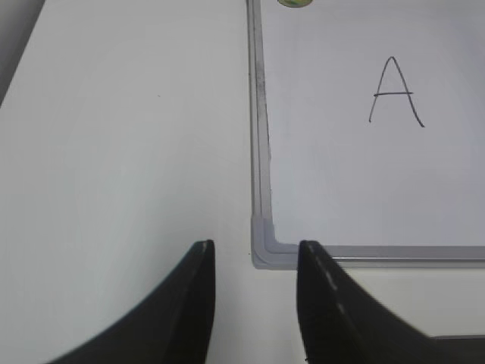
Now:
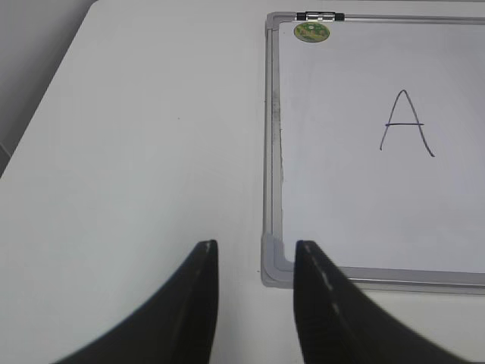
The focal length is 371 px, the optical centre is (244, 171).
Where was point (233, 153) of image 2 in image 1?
[217, 132]
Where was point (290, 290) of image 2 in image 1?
[282, 271]
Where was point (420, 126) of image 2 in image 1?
[410, 95]
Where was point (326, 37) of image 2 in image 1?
[310, 2]
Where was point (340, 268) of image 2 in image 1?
[331, 247]
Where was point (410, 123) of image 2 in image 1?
[399, 92]
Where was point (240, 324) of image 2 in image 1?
[232, 310]
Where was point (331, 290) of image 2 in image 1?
on the gripper
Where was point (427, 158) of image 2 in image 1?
[416, 128]
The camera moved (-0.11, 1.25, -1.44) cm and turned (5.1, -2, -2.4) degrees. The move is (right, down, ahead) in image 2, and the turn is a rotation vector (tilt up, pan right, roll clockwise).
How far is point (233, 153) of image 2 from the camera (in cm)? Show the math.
Same point in image 1: (217, 132)
Lens distortion: small
Corrected for the turn = (217, 132) rotated by (-5.1, 2, 2.4) degrees = (231, 164)
Disparity in y = 164 - 153 = 11 px
Pixels from centre = 164 - 171 = -7 px
Depth = (focal length * move down - pixels from centre * move ahead) / disparity = (371 * 1.25 - (-7) * (-1.44)) / 11 = (463.75 - 10.08) / 11 = 453.67 / 11 = 41.2 cm
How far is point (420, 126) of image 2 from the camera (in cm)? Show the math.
Same point in image 1: (410, 95)
Lens distortion: small
Corrected for the turn = (410, 95) rotated by (-5.1, 2, 2.4) degrees = (426, 135)
Disparity in y = 135 - 126 = 9 px, too small to triangulate
Depth by eye ~ 43.7 cm
